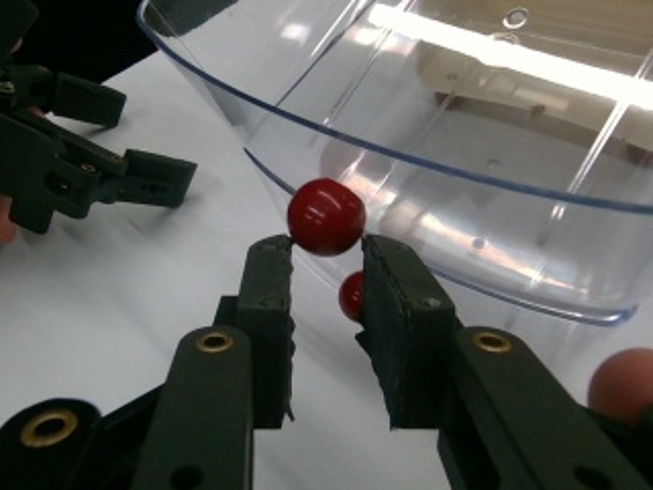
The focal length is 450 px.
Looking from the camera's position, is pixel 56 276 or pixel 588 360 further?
pixel 56 276

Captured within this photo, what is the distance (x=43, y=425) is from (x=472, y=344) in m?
0.06

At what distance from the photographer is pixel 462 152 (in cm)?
22.6

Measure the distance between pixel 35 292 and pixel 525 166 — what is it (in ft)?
0.79

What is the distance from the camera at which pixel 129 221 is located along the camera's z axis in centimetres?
22.2

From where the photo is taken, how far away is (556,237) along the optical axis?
7.46 inches

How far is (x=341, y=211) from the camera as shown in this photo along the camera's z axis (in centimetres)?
10.1

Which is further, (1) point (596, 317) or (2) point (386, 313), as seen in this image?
(1) point (596, 317)

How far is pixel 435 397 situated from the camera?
0.08 meters

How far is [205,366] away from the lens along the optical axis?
0.06 metres

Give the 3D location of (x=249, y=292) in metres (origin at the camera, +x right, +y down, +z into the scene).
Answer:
(-0.014, 0.008, 0.078)

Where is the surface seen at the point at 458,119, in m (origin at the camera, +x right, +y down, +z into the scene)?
(0.069, -0.067, 0.241)

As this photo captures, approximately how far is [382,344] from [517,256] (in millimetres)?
120

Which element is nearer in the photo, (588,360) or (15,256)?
(588,360)

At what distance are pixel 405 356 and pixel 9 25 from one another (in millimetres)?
190

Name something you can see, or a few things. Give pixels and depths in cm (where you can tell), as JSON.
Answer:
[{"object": "clear bin", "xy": [515, 154]}, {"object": "small red ball", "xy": [325, 215], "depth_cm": 10.0}]

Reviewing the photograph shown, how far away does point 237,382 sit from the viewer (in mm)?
60

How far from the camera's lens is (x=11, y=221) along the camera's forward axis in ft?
0.65
